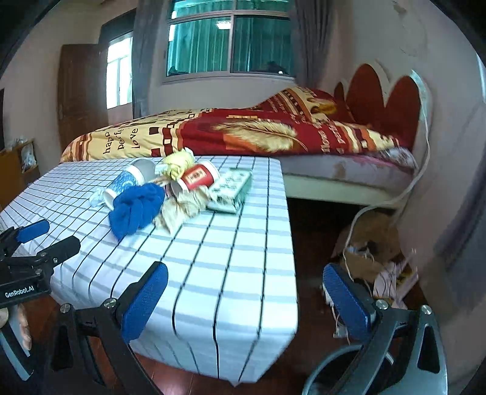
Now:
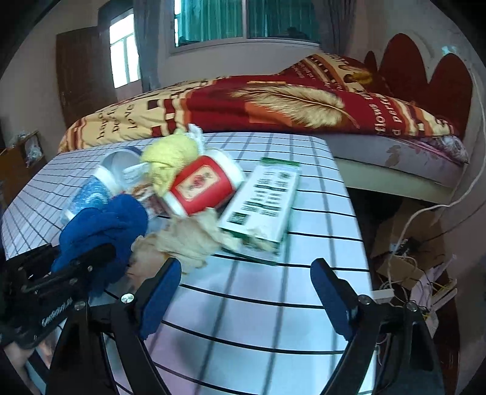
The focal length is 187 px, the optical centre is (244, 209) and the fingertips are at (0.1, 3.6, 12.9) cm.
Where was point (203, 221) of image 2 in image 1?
[201, 188]
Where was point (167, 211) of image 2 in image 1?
[175, 193]
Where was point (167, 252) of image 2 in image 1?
[181, 202]
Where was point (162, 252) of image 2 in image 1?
[178, 203]
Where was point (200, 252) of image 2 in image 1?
[199, 203]
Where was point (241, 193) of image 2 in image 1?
[218, 181]
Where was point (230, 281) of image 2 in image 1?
[211, 221]
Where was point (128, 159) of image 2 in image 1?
[149, 164]
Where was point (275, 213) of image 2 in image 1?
[234, 189]
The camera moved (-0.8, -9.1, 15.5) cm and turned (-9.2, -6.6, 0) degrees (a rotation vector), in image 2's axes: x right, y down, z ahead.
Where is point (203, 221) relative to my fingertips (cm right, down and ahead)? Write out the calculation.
In image 1: (201, 188)
Lens distortion: small
Without the rotation = (201, 188) rotated by (9.2, 6.6, 0) degrees = (222, 157)
Shift in y = 157 - 221 = -64 px
Pixels from centre = 157 - 209 = -52 px
Depth = (focal length * move down - pixels from centre * move ahead) / shift = (187 * (-9.1) - (-52) * 15.5) / (-64) = (-1701.7 - (-806)) / (-64) = -895.7 / (-64) = 14.0 cm
Right of the camera = (x - centre x) * depth / focal length = (203 - 244) * 14.0 / 187 = -3.1 cm
Down from the camera = (y - centre y) * depth / focal length = (221 - 209) * 14.0 / 187 = 0.9 cm
Offset = (right, down, depth) - fingertips = (-3.1, 0.9, 14.0) - (0.1, 3.6, 12.9) = (-3.2, -2.7, 1.1) cm
Between the fingers? no
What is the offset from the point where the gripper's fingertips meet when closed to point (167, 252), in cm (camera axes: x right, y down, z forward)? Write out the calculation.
In image 1: (181, 202)
Lens distortion: small
Without the rotation = (181, 202) rotated by (9.2, 6.6, 0) degrees = (203, 172)
Shift in y = 172 - 252 = -80 px
Pixels from centre = 172 - 209 = -37 px
Depth = (focal length * move down - pixels from centre * move ahead) / shift = (187 * (-9.1) - (-37) * 15.5) / (-80) = (-1701.7 - (-573.5)) / (-80) = -1128.2 / (-80) = 14.1 cm
Right of the camera ~ -6.3 cm
Down from the camera ~ 3.5 cm
Offset = (right, down, depth) - fingertips = (-6.3, 3.5, 14.1) - (0.1, 3.6, 12.9) = (-6.4, -0.1, 1.2) cm
Between the fingers? no
